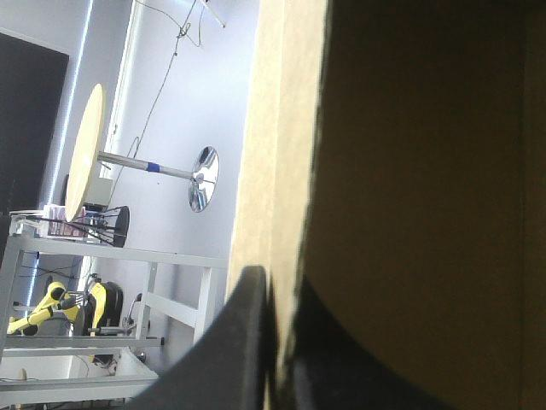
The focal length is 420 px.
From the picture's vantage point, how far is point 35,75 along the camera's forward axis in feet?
12.335

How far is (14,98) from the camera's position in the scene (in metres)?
3.679

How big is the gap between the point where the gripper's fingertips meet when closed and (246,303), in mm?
28

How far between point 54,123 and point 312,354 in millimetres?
4284

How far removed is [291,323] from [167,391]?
0.029 m

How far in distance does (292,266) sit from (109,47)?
14.567 feet

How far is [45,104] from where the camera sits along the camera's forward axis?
3.808 metres

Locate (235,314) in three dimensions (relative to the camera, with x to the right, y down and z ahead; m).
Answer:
(-0.007, 0.028, 0.089)

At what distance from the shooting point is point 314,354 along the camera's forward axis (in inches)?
2.91

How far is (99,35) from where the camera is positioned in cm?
399.2

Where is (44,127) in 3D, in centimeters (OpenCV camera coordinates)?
(-200.9, -50.4, 380.9)

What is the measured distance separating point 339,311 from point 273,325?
80 mm

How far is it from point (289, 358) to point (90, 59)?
439.3 centimetres

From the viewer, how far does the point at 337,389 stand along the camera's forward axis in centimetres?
6.2

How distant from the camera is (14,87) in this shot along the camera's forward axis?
12.075 ft

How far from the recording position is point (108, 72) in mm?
4049

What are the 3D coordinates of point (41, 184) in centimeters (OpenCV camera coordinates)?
(-204.1, 0.0, 381.0)

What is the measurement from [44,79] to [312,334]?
170.58 inches

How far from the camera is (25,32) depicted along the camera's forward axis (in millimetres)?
3696
